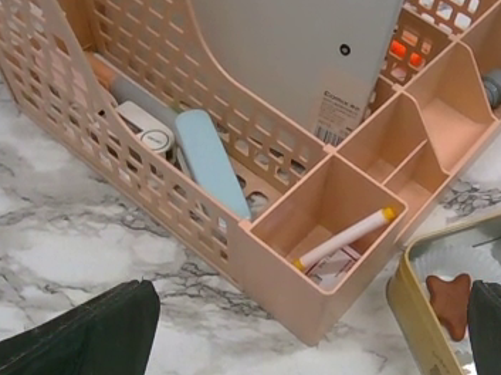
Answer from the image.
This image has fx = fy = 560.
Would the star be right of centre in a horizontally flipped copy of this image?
no
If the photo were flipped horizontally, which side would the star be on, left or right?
left
